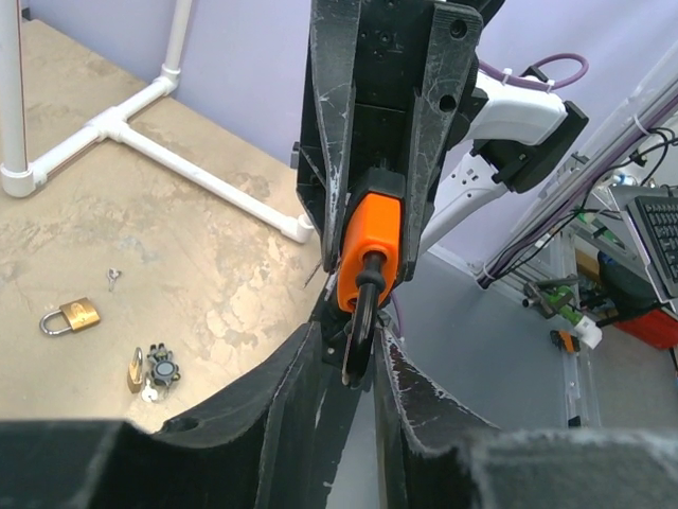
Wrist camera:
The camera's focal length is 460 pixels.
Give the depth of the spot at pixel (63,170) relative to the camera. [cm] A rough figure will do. 70 cm.
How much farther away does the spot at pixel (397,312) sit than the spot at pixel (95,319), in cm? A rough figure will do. 21 cm.
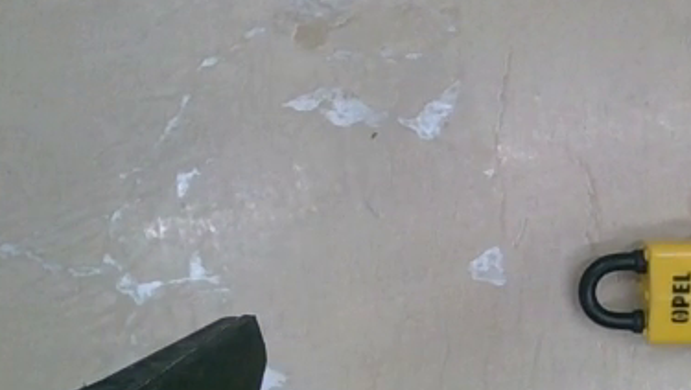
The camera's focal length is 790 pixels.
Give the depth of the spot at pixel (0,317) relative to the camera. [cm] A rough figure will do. 36 cm.
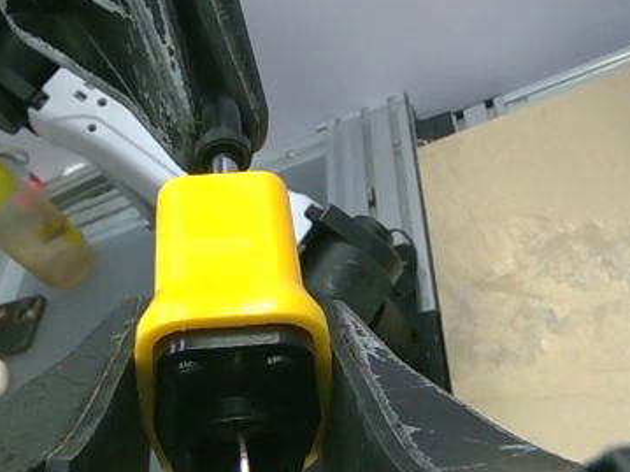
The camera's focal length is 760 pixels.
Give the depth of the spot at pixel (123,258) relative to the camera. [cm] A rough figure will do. 84 cm.
